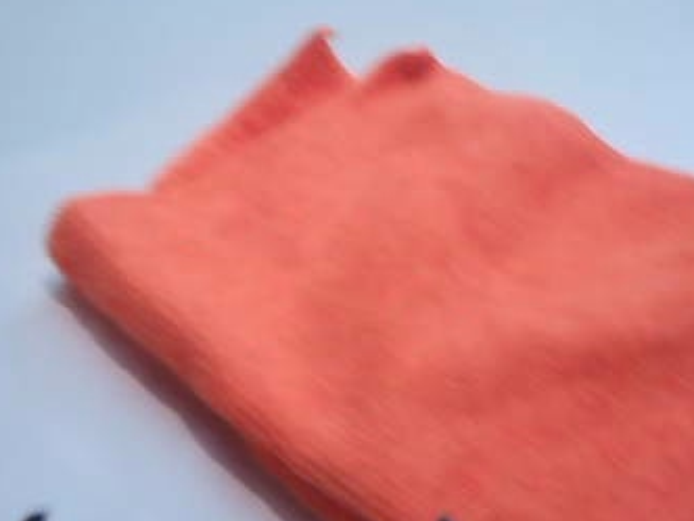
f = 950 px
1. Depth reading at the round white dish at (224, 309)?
I can't spot any round white dish.
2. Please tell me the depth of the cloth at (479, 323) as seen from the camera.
23.9 cm.
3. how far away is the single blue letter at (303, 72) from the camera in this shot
I don't see a single blue letter.
